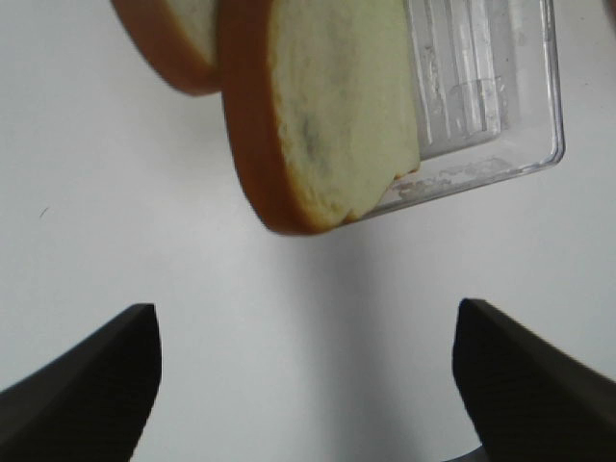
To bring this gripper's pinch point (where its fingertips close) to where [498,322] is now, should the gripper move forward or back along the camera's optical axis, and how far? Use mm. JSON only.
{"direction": "back", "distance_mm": 18}

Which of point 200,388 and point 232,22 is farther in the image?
point 200,388

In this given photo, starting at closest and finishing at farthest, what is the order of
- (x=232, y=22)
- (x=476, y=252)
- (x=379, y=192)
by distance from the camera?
1. (x=232, y=22)
2. (x=379, y=192)
3. (x=476, y=252)

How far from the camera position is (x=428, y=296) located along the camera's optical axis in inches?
12.04

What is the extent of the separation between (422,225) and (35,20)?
0.785 feet

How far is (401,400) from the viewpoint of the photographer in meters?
0.323

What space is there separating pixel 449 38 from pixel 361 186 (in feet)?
0.401

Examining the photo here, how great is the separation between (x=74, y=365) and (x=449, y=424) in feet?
1.007

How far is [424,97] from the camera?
27.2 cm

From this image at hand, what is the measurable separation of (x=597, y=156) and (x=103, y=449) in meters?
0.306

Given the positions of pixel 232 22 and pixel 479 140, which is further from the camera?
pixel 479 140

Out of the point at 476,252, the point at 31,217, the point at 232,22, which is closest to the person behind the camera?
the point at 232,22

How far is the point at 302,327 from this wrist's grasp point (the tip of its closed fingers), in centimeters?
18.6

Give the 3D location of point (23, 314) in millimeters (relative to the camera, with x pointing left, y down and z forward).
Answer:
(166, 61, 281)

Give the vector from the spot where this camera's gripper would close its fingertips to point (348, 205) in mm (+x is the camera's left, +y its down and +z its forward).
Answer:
(-17, -34, 68)

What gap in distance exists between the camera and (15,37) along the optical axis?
0.244 metres

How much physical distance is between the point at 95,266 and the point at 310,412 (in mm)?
166

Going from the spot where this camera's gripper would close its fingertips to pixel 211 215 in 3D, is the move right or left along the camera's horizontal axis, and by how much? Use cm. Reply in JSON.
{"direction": "left", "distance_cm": 5.6}

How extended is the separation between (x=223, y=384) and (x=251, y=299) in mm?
61

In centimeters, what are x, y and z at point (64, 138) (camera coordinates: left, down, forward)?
(13.0, -3.9, 25.9)

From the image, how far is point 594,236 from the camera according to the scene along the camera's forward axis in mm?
306

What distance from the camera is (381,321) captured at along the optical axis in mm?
307

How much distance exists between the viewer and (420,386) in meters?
0.322

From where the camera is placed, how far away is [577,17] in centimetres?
27.0

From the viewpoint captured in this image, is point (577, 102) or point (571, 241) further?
point (571, 241)

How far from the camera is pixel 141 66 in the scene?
0.831 feet

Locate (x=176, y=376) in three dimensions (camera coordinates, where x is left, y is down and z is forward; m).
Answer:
(0.082, 0.105, 0.301)
